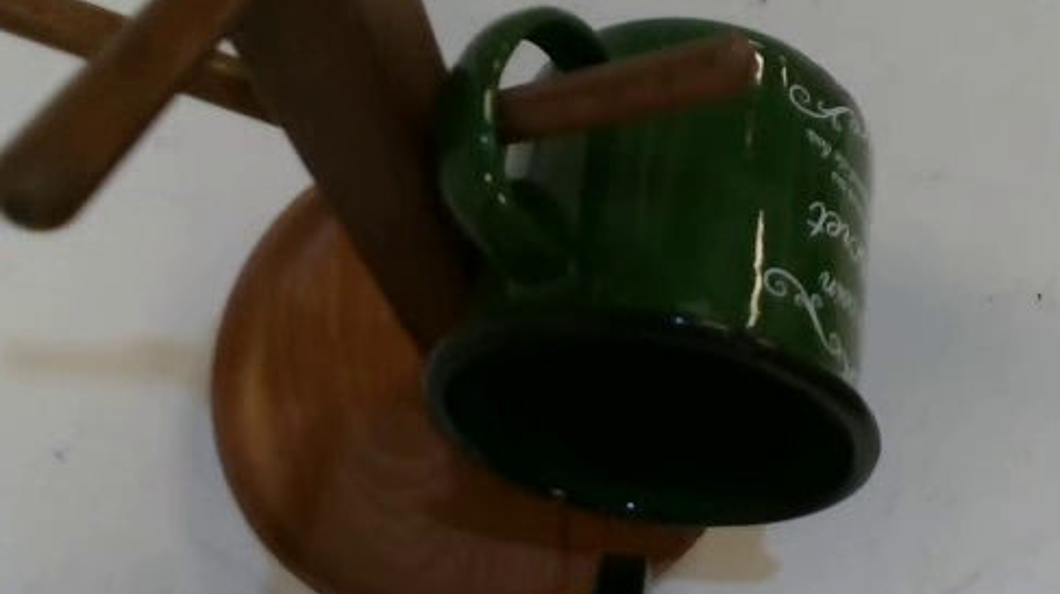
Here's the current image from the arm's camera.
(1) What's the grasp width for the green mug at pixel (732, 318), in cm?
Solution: About 7.3 cm.
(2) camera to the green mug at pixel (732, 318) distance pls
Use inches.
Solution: About 9.0 in.
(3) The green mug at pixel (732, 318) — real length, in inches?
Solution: About 4.3 in.
